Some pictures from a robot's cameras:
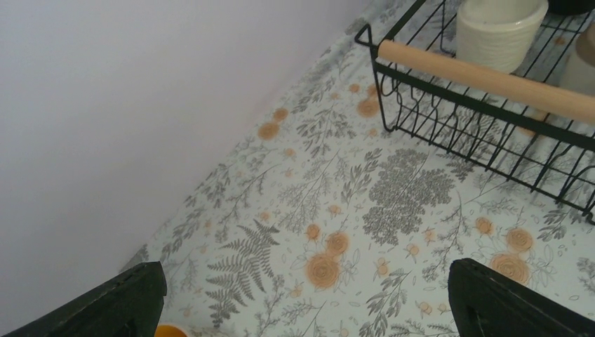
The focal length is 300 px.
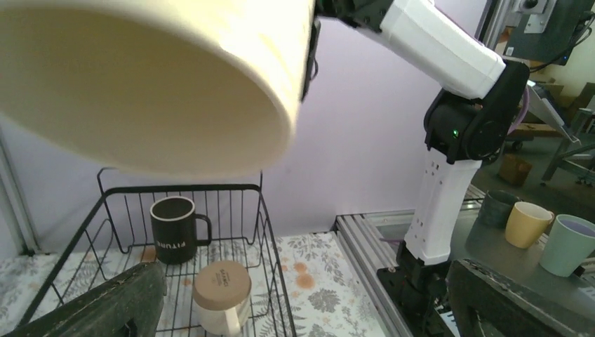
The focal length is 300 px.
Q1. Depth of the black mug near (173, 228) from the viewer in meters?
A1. ~0.569 m.

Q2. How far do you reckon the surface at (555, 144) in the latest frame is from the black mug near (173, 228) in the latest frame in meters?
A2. ~4.428 m.

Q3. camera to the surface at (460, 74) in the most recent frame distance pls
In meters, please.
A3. ~0.348 m.

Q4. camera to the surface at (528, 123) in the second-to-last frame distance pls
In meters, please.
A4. ~0.274 m.

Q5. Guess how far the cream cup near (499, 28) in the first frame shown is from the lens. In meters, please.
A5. ~0.395 m.

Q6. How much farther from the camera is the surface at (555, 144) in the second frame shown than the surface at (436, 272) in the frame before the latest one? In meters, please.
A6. 3.172 m.

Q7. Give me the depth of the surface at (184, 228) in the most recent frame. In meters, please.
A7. ~0.582 m.

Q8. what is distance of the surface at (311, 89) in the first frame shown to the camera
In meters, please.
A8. ~0.578 m.

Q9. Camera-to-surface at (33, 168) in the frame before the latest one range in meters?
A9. ~0.334 m.

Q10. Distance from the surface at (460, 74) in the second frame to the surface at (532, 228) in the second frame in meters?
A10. ~0.638 m.

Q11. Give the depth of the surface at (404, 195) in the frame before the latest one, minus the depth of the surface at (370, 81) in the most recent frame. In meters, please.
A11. -0.282 m.

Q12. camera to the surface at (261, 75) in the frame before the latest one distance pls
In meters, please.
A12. ~0.525 m.

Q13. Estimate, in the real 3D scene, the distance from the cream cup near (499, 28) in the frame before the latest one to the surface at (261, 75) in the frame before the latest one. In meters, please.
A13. ~0.356 m.

